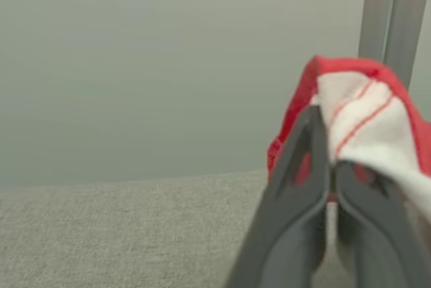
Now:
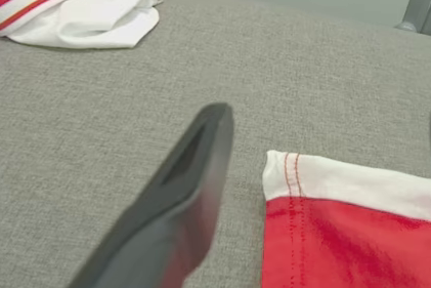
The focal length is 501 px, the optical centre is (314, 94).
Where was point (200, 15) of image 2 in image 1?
[56, 272]
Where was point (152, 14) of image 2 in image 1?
out of view
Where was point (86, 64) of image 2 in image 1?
out of view
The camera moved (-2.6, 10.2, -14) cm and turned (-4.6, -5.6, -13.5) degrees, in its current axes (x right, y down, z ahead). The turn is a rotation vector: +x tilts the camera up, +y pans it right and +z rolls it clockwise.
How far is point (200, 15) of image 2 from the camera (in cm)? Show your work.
In image 1: (56, 272)
Lens distortion: small
Without the rotation = (56, 272) rotated by (4.6, 5.6, 13.5) degrees = (92, 166)
Parallax in y = 166 - 15 = 151 px
Pixels from centre = 166 - 94 = 72 px
Depth = (focal length * move down - pixels from centre * move ahead) / parallax = (501 * 10.2 - 72 * (-14)) / 151 = (5110.2 - (-1008)) / 151 = 6118.2 / 151 = 40.5 cm
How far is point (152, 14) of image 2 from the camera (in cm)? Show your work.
In image 1: out of view, so can't triangulate
Depth by eye: about 37.4 cm
